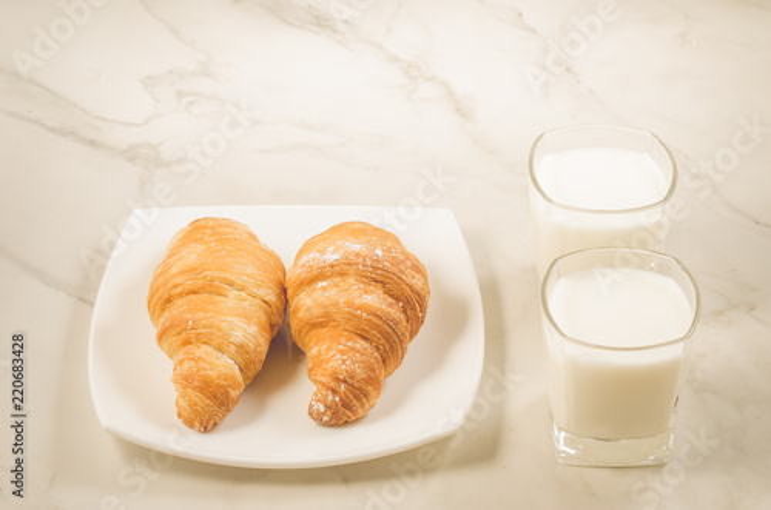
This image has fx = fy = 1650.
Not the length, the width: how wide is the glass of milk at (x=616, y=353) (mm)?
71
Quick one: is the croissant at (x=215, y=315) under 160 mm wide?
yes
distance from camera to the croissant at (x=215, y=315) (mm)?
871
